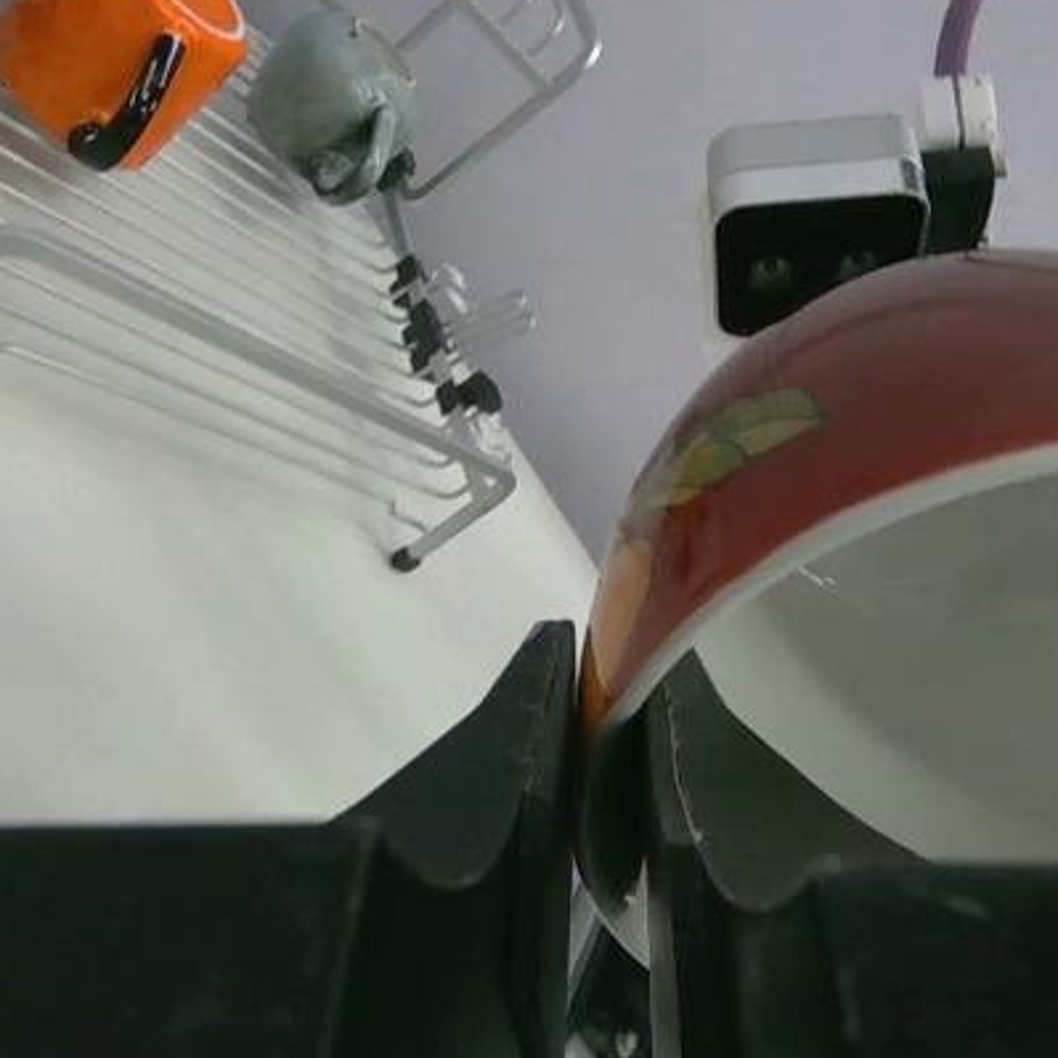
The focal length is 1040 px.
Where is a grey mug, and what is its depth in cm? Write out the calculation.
Location: (335, 110)
Edges: (285, 159), (394, 43)
Apparent size = sqrt((394 - 285)^2 + (159 - 43)^2) = 159 px
True size ≈ 10.3 cm
Distance = focal length * true size / apparent size = 1040 * 10.3 / 159 = 67.4 cm
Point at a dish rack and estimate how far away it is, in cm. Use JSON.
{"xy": [258, 282], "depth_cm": 62.8}
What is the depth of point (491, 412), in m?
0.636
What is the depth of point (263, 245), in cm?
65.3
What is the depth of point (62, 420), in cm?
45.4
